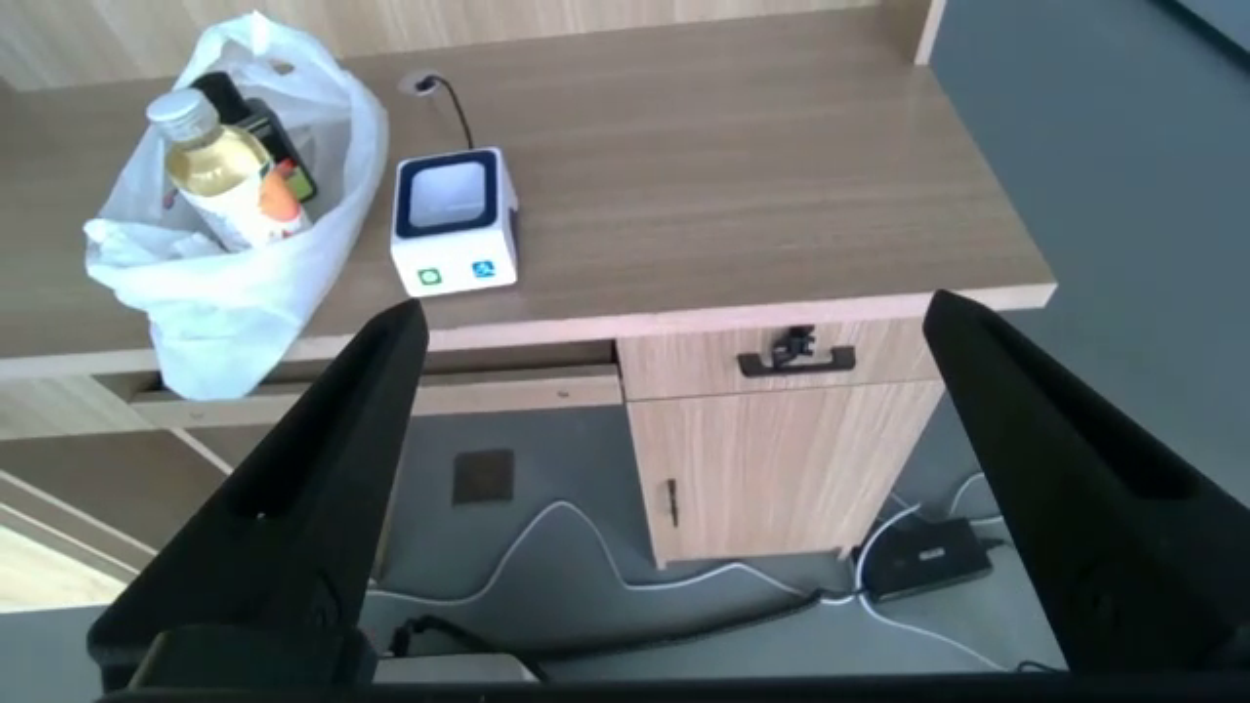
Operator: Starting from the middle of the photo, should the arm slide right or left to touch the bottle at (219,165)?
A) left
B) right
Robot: A
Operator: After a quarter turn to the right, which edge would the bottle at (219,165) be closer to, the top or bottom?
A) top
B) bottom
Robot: A
